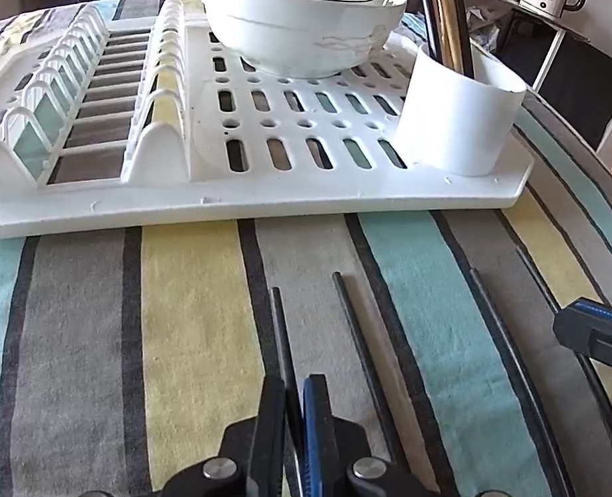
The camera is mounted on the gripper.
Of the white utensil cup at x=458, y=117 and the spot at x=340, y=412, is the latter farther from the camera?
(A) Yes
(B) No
B
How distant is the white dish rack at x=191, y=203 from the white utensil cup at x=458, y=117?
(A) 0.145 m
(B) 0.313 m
A
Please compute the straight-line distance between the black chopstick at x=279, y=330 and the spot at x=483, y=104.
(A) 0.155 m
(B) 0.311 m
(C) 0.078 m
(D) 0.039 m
A
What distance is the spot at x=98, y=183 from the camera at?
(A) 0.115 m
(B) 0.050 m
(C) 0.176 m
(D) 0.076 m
C
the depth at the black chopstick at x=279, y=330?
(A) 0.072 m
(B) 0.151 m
B
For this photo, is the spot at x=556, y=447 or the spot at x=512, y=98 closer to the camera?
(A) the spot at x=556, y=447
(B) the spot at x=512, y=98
A
